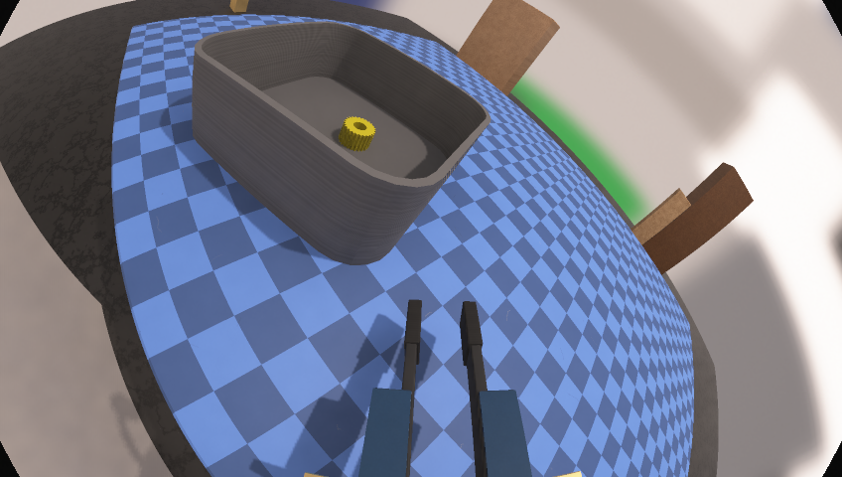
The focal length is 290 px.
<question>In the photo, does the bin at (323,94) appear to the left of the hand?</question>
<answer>yes</answer>
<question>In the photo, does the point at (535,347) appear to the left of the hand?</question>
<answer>no</answer>
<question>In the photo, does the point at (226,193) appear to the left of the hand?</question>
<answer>yes</answer>
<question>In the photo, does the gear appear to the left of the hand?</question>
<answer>yes</answer>
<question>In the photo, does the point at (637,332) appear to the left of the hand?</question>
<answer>no</answer>
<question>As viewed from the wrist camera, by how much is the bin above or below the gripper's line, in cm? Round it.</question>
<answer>11 cm up</answer>
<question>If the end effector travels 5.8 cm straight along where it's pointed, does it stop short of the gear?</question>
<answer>yes</answer>
